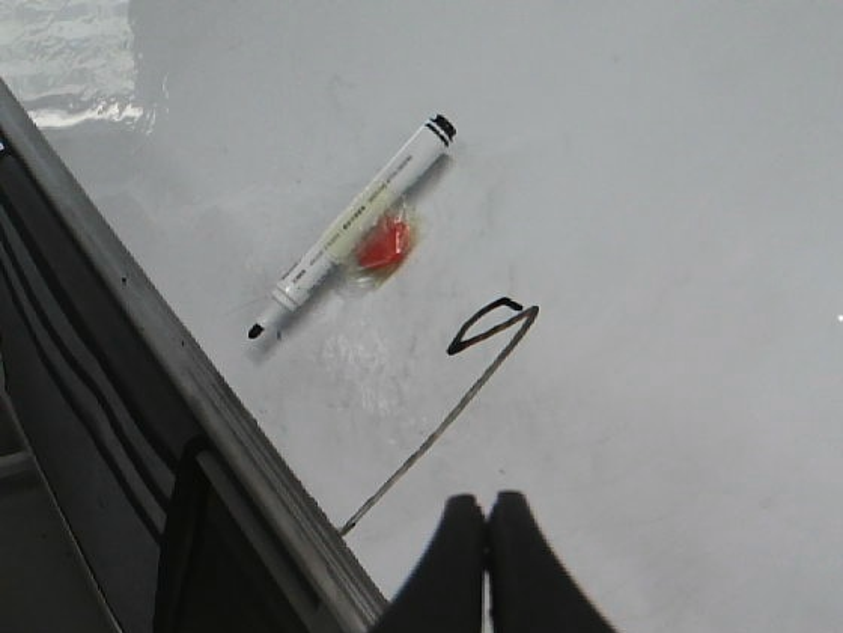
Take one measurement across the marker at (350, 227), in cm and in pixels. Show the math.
Actual size ≈ 14.5 cm
Edges: (251, 338), (447, 120)
Size in pixels = √((447 - 251)² + (338 - 120)²) = 293 px
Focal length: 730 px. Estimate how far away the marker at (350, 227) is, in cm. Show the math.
Distance from the camera = focal length · actual size / size in pixels = 730 · 14.5 / 293 = 36.1 cm
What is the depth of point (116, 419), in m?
0.563
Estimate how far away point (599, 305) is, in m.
0.319
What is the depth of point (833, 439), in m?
0.269
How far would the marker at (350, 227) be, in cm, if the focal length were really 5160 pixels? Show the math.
Distance from the camera = focal length · actual size / size in pixels = 5160 · 14.5 / 293 = 255.4 cm
